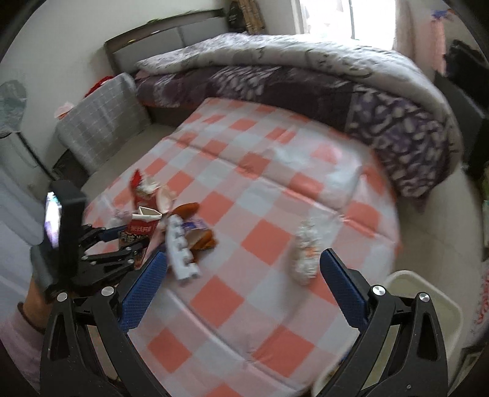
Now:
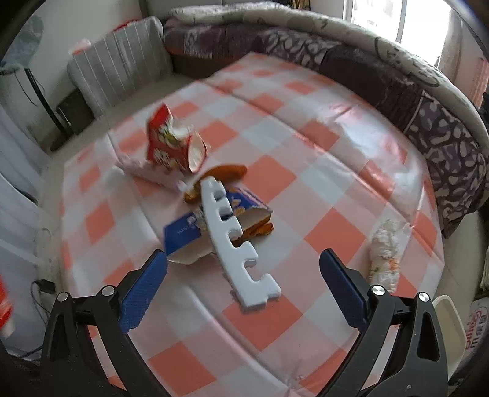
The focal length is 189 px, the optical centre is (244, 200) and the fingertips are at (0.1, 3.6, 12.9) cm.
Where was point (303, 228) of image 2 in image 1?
[239, 238]
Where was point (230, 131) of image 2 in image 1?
[188, 177]
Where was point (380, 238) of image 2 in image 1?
[299, 233]
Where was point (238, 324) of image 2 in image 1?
[200, 309]
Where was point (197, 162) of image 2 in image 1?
[167, 206]
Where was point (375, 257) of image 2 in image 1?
[296, 249]
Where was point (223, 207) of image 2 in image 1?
[174, 232]
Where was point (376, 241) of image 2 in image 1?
[296, 236]
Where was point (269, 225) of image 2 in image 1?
[214, 239]
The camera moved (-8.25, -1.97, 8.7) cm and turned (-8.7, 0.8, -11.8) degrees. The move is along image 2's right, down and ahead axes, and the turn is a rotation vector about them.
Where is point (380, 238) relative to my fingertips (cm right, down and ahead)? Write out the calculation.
Same point in image 1: (299, 233)
Lens distortion: too large to triangulate
Depth ≈ 16.0 cm
Right of the camera ≈ 14.4 cm
Down from the camera ≈ 4.0 cm
Offset = (right, down, depth) − fingertips = (14.4, 4.0, 16.0) − (0.1, 3.6, 12.9) = (14.3, 0.4, 3.1) cm
If I closed now, would that point be between the fingertips? no
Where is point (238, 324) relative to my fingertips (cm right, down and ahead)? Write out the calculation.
Same point in image 1: (200, 309)
Lens distortion: large, but it has little effect on this depth
With the camera's turn undone = (200, 309) rotated by (8.7, -0.8, 11.8) degrees = (183, 264)
Parallax in y = 264 − 324 = -60 px
Pixels from centre = 264 − 200 = 64 px
Depth = (focal length × move down − pixels from centre × move ahead) ÷ parallax = (189 × (-1.97) − 64 × 8.7) ÷ (-60) = (-372.33 − 556.8) ÷ (-60) = -929.13 ÷ (-60) = 15.5 cm
Right of the camera ≈ -0.6 cm
Down from the camera ≈ 12.0 cm
Offset = (right, down, depth) − fingertips = (-0.6, 12.0, 15.5) − (0.1, 3.6, 12.9) = (-0.7, 8.4, 2.6) cm
If I closed now, would that point be between the fingertips? no
